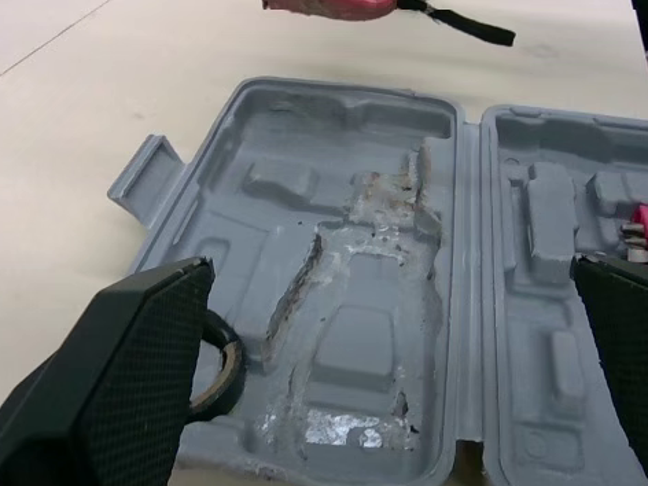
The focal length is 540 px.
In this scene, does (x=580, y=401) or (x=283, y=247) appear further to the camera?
(x=283, y=247)

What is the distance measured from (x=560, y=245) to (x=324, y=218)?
10.0 centimetres

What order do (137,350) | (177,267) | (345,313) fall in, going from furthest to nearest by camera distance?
(345,313)
(177,267)
(137,350)

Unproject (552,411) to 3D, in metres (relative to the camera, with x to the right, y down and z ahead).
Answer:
(0.075, 0.055, 0.174)

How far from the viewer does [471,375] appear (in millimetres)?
171

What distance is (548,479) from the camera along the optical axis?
0.16m

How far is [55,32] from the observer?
0.40m

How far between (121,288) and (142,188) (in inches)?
6.08

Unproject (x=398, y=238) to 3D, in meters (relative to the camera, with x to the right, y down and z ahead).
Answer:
(0.033, -0.002, 0.234)

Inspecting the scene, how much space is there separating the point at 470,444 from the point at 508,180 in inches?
4.92

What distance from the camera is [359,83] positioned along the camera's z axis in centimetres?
33.5

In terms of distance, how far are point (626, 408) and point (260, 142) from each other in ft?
0.74

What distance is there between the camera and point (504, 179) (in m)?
0.25

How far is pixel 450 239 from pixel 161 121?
0.636 feet

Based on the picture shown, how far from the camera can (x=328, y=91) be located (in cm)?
27.9

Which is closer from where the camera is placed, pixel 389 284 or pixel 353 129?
pixel 389 284

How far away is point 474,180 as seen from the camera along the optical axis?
0.776ft

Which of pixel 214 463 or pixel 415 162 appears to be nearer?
pixel 214 463

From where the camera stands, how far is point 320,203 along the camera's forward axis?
0.25m

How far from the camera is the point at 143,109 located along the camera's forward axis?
12.95 inches

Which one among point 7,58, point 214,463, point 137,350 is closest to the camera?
point 137,350

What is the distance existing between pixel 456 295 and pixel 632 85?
0.753 ft

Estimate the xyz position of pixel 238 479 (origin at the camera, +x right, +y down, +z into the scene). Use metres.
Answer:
(-0.027, 0.075, 0.174)
